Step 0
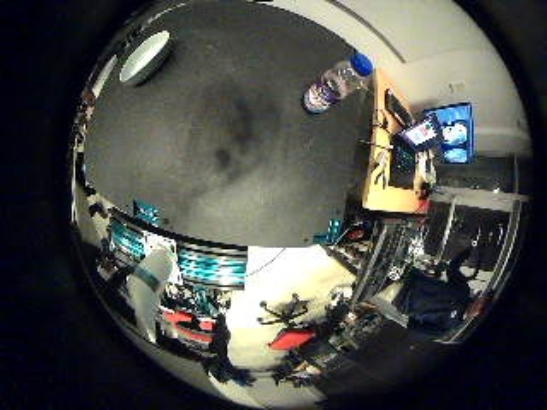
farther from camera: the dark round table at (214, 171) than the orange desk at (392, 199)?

No.

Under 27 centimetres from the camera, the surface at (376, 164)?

No.

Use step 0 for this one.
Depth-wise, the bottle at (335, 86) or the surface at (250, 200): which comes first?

The bottle at (335, 86).

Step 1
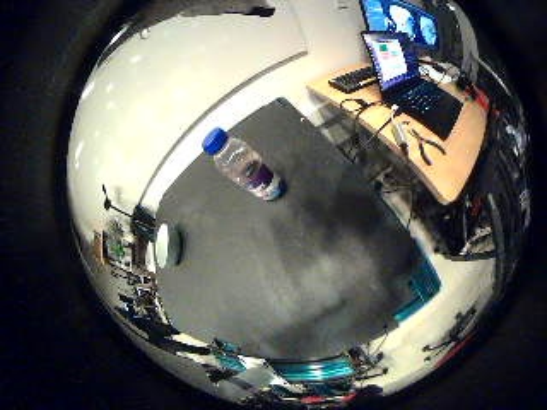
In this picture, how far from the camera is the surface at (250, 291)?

~21.3 centimetres.

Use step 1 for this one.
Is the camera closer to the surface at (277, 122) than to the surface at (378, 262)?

No.

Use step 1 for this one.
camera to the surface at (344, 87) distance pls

~42.2 centimetres.

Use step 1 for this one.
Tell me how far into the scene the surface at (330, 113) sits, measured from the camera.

~80.0 centimetres.

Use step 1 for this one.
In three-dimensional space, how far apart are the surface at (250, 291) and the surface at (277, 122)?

~52.0 centimetres.

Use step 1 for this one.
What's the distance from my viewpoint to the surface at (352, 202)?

~23.8 centimetres.

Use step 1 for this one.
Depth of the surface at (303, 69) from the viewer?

~54.3 centimetres.

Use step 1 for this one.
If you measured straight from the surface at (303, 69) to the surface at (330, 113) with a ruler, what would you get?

~34.7 centimetres.

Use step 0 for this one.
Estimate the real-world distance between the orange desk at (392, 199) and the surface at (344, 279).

~176.6 centimetres.

